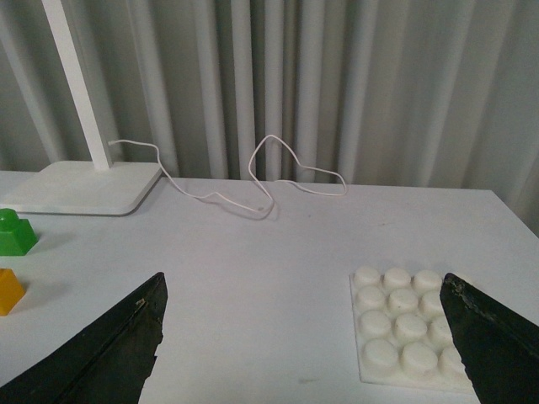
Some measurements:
<question>How far does the yellow block @ (12, 290) sit from the gripper fingertips?
A: 20 cm
B: 38 cm</question>
<answer>B</answer>
